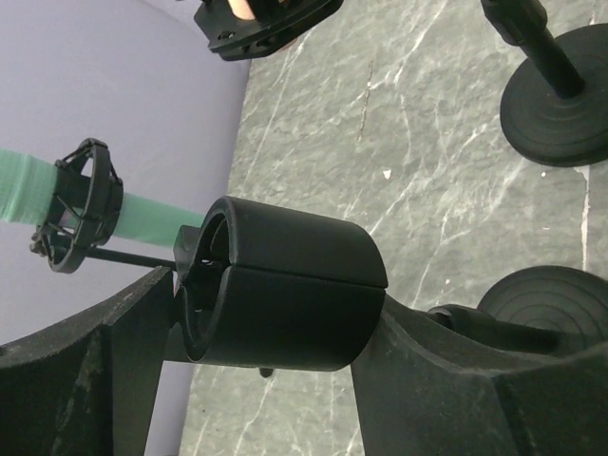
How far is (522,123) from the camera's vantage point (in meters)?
0.346

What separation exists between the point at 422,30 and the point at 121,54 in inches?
17.77

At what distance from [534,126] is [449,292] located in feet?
0.495

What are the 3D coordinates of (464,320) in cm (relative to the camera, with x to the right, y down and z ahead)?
(7.9, 4.6, 21.0)

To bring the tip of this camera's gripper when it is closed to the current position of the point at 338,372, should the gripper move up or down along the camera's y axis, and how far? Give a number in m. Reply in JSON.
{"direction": "down", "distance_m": 0.135}

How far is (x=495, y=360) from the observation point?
0.070 m

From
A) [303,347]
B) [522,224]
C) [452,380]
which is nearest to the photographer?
[452,380]

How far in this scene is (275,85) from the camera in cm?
65.5

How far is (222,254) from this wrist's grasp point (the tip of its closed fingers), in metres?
0.026

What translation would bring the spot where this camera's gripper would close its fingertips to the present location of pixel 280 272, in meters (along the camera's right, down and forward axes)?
(0.011, -0.007, -0.048)

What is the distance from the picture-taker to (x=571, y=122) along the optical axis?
0.319 m

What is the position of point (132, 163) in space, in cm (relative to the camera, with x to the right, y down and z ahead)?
(-27.0, -10.1, 62.9)

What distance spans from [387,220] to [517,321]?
0.535 ft

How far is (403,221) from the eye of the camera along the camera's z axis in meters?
0.424

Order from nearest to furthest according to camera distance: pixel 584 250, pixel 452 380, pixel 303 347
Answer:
1. pixel 452 380
2. pixel 303 347
3. pixel 584 250

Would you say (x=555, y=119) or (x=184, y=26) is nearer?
(x=555, y=119)

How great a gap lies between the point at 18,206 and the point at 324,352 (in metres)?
0.225

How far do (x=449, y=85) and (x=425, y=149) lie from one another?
0.068 metres

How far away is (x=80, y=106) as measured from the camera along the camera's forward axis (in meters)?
0.580

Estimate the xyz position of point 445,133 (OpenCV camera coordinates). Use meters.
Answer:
(0.137, -0.092, 0.413)

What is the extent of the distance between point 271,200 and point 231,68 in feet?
1.069

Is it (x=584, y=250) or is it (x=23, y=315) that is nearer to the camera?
(x=584, y=250)

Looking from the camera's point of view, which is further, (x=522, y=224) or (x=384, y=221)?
(x=384, y=221)

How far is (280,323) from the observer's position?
0.102 metres

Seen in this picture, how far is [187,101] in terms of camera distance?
2.294ft

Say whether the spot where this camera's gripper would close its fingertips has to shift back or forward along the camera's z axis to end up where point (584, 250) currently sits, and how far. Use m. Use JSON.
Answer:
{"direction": "forward", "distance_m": 0.160}

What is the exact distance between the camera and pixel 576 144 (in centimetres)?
31.6
